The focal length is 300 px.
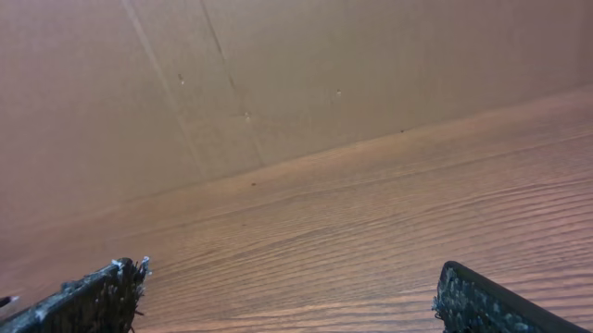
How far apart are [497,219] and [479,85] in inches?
13.09

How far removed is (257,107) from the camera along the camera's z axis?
615mm

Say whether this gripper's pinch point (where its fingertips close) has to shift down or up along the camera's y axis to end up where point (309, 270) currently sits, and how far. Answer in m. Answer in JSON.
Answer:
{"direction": "down", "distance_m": 0.088}

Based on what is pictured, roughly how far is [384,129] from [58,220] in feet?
2.766

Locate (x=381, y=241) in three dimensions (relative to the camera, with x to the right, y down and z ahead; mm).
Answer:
(103, 91, 355)

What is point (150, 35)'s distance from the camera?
573mm

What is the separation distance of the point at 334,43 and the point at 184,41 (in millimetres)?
285

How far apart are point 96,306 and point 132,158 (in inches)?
27.73

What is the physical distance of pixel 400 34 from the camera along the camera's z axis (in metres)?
0.533

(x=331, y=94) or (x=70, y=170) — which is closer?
(x=331, y=94)

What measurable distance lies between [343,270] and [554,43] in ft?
1.791

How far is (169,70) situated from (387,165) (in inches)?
18.05

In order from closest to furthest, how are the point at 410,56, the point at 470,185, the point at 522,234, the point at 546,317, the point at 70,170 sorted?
the point at 546,317, the point at 522,234, the point at 470,185, the point at 410,56, the point at 70,170

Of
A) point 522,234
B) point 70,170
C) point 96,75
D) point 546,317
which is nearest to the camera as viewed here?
point 546,317

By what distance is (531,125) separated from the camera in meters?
0.475

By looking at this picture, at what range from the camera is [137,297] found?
8.9cm

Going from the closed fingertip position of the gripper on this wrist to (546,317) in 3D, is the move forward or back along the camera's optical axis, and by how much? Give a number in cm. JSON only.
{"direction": "back", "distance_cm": 3.4}

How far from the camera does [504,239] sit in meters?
0.304

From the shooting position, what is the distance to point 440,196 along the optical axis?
39.3 cm

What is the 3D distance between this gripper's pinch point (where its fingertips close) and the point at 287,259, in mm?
297

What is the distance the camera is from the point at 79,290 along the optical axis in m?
0.069

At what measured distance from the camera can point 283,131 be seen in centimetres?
63.2

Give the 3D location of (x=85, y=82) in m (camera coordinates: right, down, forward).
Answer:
(-0.437, -0.173, 0.624)

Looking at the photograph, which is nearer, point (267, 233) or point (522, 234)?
point (522, 234)

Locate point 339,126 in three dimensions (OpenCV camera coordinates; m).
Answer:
(0.093, -0.079, 0.615)

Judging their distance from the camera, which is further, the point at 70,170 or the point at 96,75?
the point at 70,170

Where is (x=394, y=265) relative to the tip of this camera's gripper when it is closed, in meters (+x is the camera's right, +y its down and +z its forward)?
(0.107, 0.072, 0.224)
